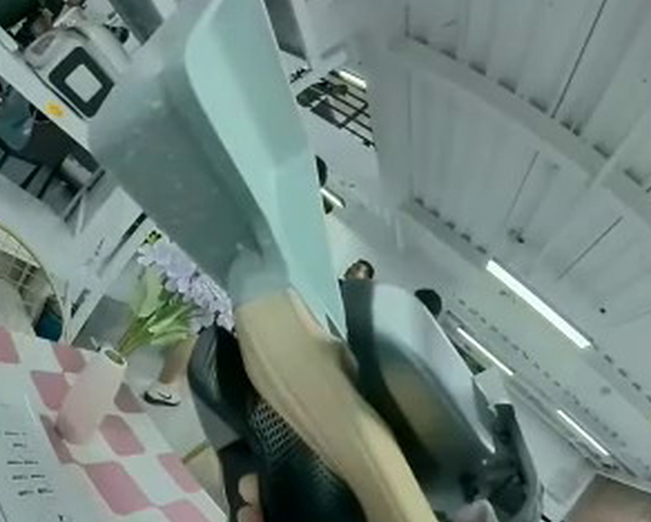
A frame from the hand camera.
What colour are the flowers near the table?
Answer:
The flowers are pale purple.
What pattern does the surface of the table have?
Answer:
It has a pink and white checkered pattern.
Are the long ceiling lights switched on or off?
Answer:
The ceiling lights are switched on.
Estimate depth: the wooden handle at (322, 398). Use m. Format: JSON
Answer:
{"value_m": 0.09}
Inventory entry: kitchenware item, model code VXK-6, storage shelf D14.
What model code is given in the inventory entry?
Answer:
VXK-6
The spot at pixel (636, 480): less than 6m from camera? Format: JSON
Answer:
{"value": true}
